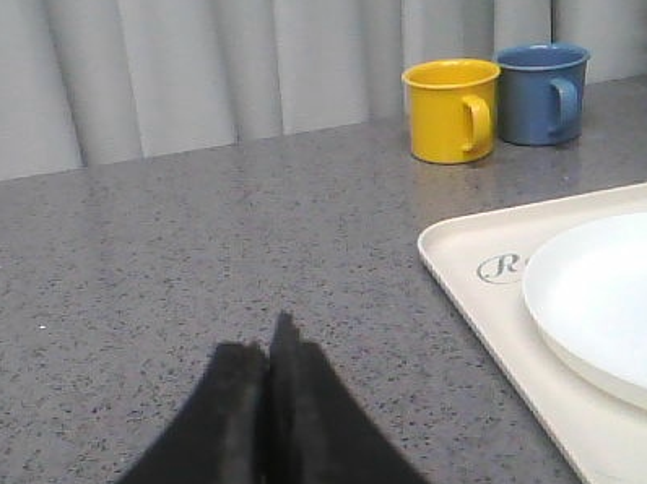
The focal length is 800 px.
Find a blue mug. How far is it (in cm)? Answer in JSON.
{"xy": [542, 75], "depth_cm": 62.6}
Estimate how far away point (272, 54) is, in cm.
74.2
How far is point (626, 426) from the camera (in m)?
0.348
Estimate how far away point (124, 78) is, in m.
0.733
